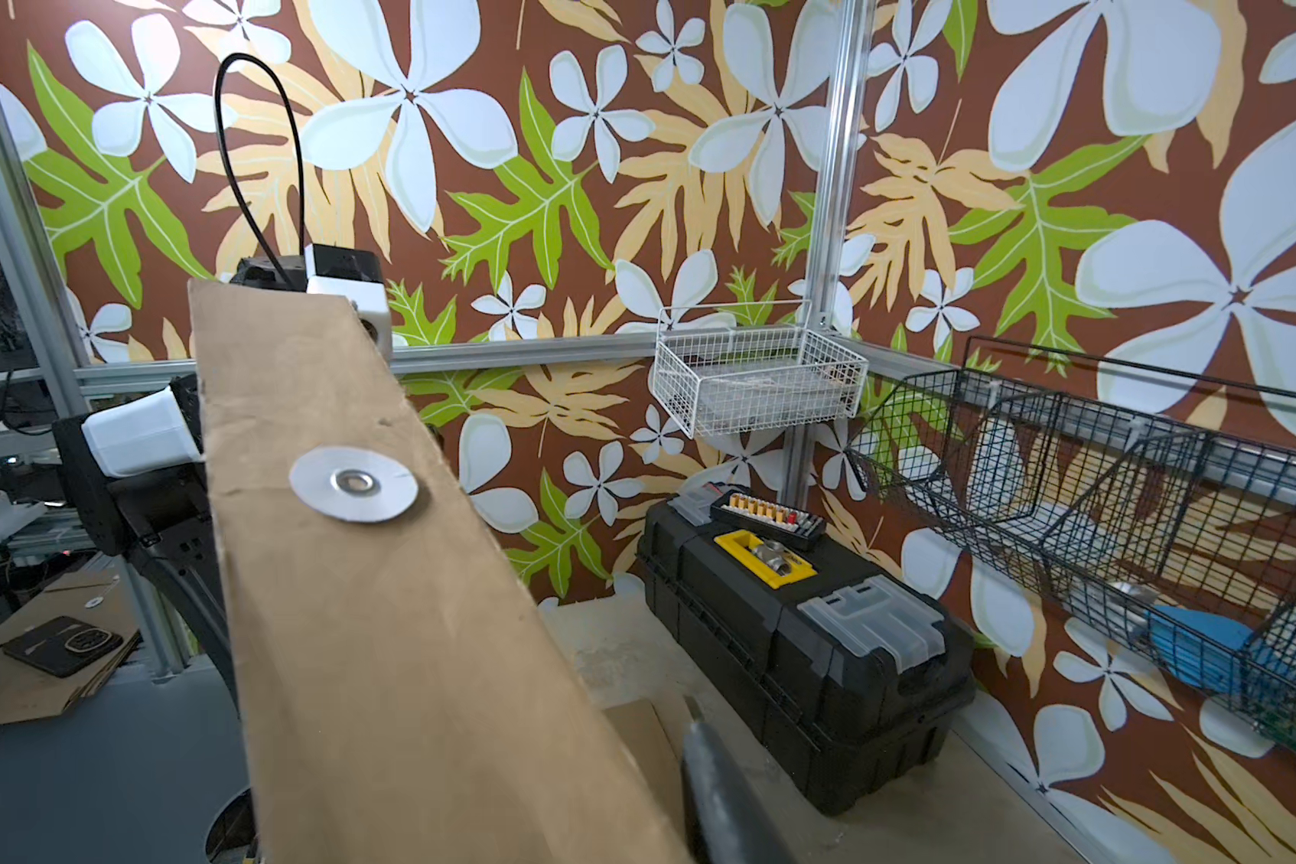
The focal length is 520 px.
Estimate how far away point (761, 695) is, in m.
0.592
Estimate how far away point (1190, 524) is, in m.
0.435
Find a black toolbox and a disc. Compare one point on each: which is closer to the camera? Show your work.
Black toolbox: pixel (849, 722), depth ≈ 49.1 cm
Disc: pixel (350, 483), depth ≈ 10.9 cm
Comparison: 10.9 < 49.1
Closer to the camera: disc
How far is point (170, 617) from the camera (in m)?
0.728
